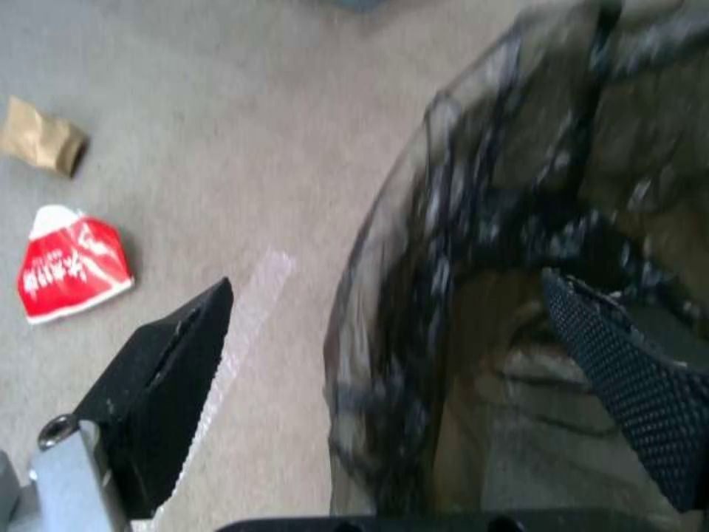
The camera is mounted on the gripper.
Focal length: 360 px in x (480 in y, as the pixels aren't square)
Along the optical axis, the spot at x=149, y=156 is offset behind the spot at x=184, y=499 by 20.3cm.
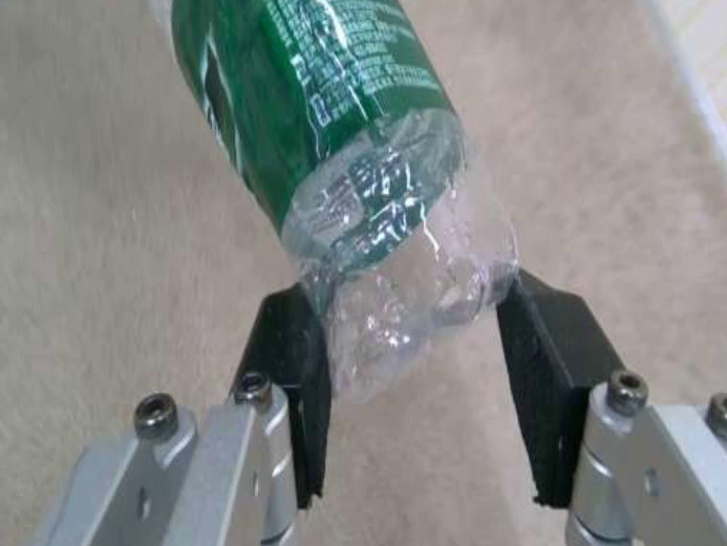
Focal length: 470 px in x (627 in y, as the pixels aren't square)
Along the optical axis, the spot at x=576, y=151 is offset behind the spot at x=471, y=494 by 14.7cm.
